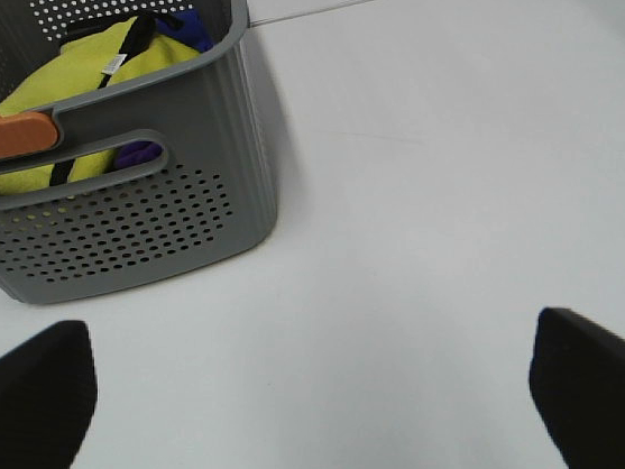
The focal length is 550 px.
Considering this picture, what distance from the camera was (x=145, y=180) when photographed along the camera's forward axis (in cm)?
34.8

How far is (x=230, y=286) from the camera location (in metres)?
0.430

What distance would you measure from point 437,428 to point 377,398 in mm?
40

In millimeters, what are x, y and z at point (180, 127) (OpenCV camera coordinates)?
(-77, -62, 320)

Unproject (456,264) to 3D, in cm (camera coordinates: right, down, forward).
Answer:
(10.7, 2.2, 41.7)

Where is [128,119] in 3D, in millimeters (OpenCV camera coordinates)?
(-102, -64, 306)

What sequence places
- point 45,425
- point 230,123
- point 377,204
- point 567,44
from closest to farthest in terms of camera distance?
1. point 45,425
2. point 230,123
3. point 377,204
4. point 567,44

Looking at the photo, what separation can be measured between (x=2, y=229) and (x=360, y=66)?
379 mm

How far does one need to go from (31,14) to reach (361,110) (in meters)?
0.350

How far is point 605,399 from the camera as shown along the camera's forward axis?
0.320ft

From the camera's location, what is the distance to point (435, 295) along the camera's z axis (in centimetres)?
40.4

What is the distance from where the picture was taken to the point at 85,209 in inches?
14.00

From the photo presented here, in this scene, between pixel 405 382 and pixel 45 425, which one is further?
pixel 405 382

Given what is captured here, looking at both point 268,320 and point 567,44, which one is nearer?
point 268,320

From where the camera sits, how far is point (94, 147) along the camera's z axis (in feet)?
1.011

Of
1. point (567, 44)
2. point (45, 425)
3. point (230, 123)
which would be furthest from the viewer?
point (567, 44)

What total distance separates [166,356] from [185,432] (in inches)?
2.29

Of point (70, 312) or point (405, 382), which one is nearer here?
point (405, 382)

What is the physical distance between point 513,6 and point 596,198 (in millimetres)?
287

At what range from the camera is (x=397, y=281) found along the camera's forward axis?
1.362 feet

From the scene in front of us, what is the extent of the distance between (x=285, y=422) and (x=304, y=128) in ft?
0.919

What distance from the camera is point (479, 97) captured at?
53.0 cm

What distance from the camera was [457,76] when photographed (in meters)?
0.553
